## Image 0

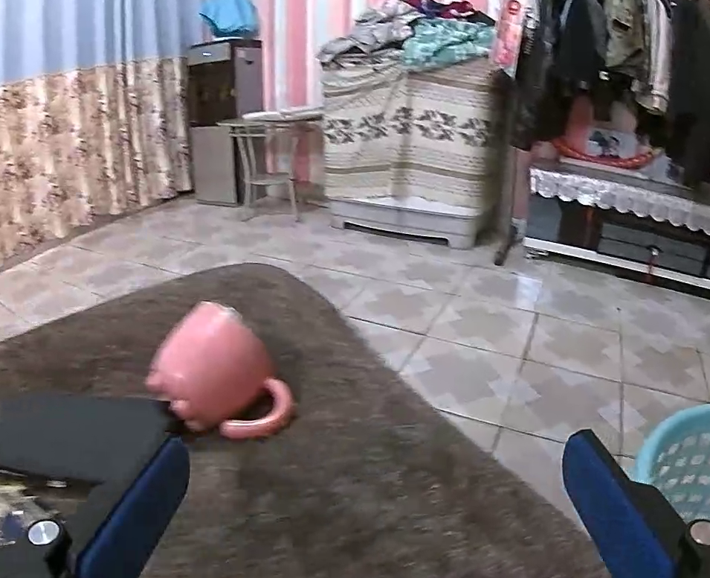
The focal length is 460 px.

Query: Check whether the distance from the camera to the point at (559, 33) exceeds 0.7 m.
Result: Yes
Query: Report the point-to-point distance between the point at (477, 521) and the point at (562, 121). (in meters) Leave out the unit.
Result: 2.00
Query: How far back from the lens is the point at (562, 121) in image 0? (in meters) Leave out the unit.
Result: 1.81
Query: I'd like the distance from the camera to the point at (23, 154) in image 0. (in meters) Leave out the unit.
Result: 1.87
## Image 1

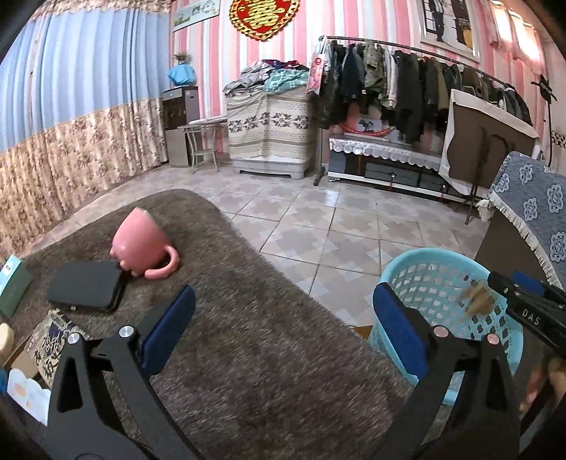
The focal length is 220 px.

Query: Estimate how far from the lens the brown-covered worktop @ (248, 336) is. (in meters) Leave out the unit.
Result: 0.18
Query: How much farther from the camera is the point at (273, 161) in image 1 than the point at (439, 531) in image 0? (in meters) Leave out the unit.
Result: 1.68
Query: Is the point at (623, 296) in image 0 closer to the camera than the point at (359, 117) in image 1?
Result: Yes
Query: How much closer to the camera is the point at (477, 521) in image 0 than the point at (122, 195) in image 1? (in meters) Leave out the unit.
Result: 1.56
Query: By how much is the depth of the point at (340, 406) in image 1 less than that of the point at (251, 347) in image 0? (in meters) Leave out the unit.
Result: 0.18
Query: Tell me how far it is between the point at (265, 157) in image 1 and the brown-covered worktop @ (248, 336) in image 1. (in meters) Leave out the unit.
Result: 1.88
